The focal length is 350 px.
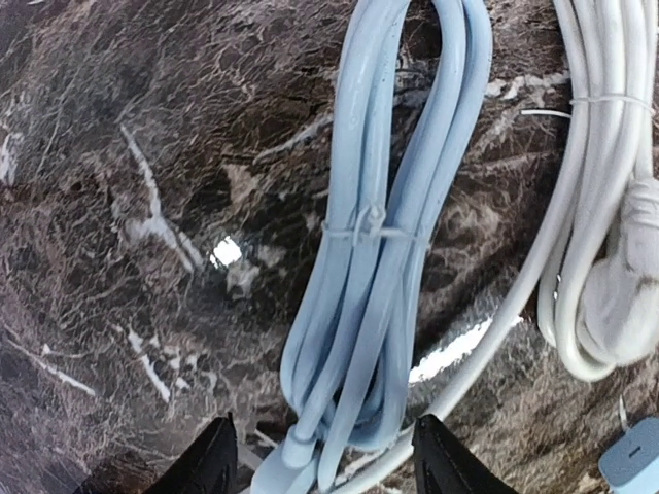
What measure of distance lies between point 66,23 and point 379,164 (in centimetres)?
17.4

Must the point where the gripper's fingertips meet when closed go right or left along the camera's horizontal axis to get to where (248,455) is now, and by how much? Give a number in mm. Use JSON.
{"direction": "left", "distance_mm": 38}

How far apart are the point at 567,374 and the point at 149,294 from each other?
0.187 meters

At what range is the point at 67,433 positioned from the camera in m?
0.175

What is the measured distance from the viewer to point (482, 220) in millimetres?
117

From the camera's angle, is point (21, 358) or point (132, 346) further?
point (21, 358)

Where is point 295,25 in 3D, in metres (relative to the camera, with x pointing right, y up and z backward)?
(-0.009, 0.081, -0.111)

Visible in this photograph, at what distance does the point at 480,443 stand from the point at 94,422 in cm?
21.4

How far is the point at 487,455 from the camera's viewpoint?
5.34 inches

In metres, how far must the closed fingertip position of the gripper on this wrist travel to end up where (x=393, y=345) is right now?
0.035

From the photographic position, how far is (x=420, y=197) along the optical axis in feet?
0.319

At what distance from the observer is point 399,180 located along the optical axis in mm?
102

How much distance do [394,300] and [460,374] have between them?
1.46 inches

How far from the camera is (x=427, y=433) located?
0.267ft

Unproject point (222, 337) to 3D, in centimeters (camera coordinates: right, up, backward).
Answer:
(-4.0, -3.7, -13.9)

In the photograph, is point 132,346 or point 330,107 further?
point 132,346

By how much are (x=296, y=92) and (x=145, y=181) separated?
0.230 ft

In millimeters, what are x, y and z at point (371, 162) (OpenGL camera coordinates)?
(12, 21, -85)

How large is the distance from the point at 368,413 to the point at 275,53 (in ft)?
0.441

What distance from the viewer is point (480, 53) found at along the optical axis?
0.093 metres

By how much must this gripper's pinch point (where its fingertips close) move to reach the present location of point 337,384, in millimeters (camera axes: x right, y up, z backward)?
(3, 9, -20)

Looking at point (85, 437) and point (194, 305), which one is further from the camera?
point (85, 437)

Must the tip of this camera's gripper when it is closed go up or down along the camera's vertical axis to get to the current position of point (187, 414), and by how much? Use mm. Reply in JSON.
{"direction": "down", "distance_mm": 27}

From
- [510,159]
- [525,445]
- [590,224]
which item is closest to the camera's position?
[590,224]

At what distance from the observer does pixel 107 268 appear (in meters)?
0.141

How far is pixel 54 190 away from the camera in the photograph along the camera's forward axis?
138mm

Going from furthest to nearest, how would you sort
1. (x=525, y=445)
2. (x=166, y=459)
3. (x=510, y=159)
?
(x=166, y=459) → (x=525, y=445) → (x=510, y=159)
